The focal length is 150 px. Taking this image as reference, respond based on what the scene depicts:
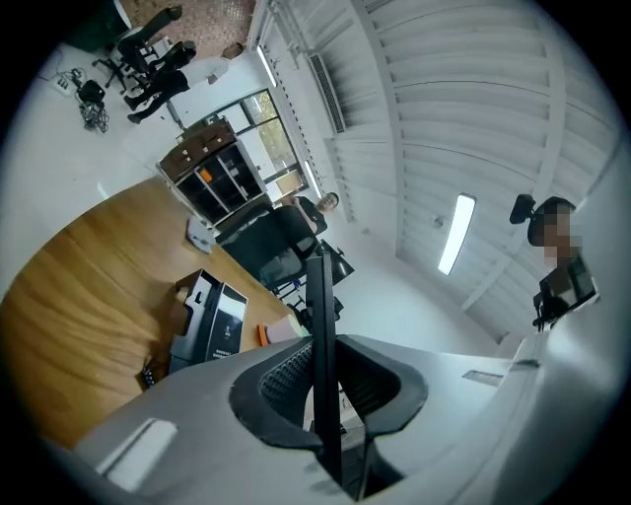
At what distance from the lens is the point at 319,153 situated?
3418 millimetres

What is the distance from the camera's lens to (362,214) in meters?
3.405

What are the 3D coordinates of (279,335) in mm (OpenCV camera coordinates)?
(-113, 244, 402)

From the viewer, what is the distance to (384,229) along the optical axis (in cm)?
296.7

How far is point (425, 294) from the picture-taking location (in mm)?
2183

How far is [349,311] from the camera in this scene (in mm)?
2408

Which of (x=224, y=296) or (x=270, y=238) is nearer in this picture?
(x=224, y=296)

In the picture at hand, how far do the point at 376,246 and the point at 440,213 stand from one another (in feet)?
5.340

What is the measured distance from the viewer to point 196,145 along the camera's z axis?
3.393 feet

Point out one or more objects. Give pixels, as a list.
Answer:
- handset (322, 324)

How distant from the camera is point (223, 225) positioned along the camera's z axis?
5.908 ft

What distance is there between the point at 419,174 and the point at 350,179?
5.465ft

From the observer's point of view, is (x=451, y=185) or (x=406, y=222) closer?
(x=451, y=185)

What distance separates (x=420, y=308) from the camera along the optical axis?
6.801ft

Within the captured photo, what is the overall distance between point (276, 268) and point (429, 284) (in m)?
2.675

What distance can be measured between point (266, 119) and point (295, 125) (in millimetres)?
804

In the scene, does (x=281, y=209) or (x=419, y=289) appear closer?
(x=281, y=209)

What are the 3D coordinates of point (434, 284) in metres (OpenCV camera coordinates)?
(2.071, 0.554, 2.230)
